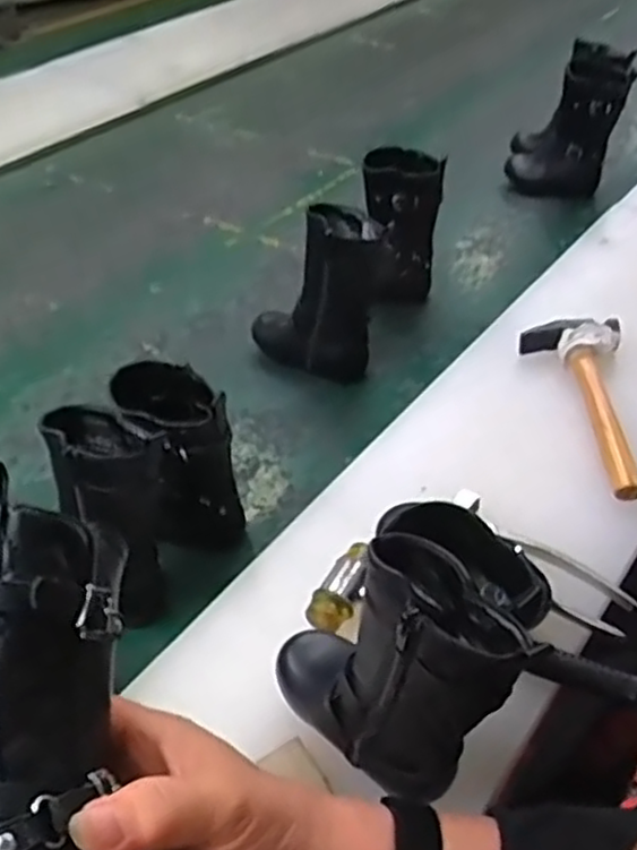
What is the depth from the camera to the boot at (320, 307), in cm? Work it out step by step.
Edges: (355, 209), (302, 370)
Real size parallel to the image plane ≈ 17.6 cm
Size in pixels = sqrt((355 - 302)^2 + (370 - 209)^2) = 169 px
Focal length ≈ 800 px
Distance from the camera = focal length * real size / size in pixels = 800 * 17.6 / 169 = 83.3 cm
